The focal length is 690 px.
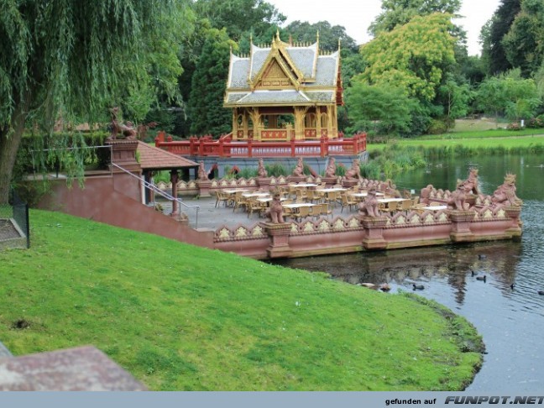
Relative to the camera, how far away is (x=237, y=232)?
2233 cm

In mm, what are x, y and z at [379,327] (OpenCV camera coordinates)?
(2067, 2372, 13171)

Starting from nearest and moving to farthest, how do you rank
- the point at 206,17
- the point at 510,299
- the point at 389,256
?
the point at 510,299 < the point at 389,256 < the point at 206,17

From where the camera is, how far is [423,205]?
28.3m

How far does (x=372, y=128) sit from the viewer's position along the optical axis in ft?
229

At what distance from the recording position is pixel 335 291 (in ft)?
49.6

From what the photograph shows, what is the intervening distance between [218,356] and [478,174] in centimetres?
4231

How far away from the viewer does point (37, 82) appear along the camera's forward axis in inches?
665

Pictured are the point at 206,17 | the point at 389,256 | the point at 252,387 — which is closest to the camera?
the point at 252,387

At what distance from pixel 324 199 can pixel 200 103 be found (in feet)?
102

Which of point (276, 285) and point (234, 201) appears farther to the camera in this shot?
point (234, 201)

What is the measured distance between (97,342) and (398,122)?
6250 cm

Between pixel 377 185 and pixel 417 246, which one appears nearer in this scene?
pixel 417 246

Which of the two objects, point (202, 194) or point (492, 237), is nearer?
point (492, 237)

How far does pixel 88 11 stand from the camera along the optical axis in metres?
15.8

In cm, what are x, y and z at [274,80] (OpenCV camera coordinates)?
(15, -857, 4769)

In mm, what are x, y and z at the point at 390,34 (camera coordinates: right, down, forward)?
(13659, -19451, 79027)

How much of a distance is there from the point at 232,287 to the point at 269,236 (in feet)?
30.6

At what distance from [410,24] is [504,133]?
638 inches

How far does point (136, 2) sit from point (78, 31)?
60.2 inches

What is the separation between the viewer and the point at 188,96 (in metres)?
65.8

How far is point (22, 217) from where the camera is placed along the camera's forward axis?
14204 mm

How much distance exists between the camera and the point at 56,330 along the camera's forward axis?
32.1ft
